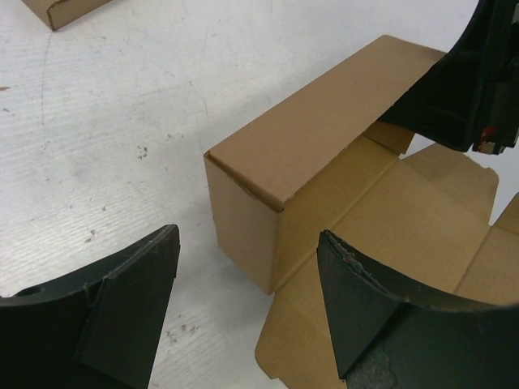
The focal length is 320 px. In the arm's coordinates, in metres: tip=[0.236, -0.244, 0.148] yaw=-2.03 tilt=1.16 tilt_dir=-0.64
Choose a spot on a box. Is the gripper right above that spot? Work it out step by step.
Box: pixel (57, 14)
Where the gripper would land: (193, 252)
Gap right in the image ≈ -0.122 m
Gap up in the image ≈ 0.176 m
Image right, in the arm's axes = (cos(yaw), sin(yaw)) = (cos(-2.03), sin(-2.03)) = (-0.443, -0.896)
Image up, in the arm's axes = (-sin(yaw), cos(yaw)) = (0.896, -0.443)
Move = gap right · image right + gap up · image up = -0.122 · (-0.443, -0.896) + 0.176 · (0.896, -0.443) = (0.212, 0.031) m
Goal = tip + move = (0.236, -0.244) + (0.212, 0.031) = (0.448, -0.213) m
Length of the move = √(0.212² + 0.031²) = 0.214 m
Lined up (within 0.02 m)? 0.214 ≥ 0.02, so no
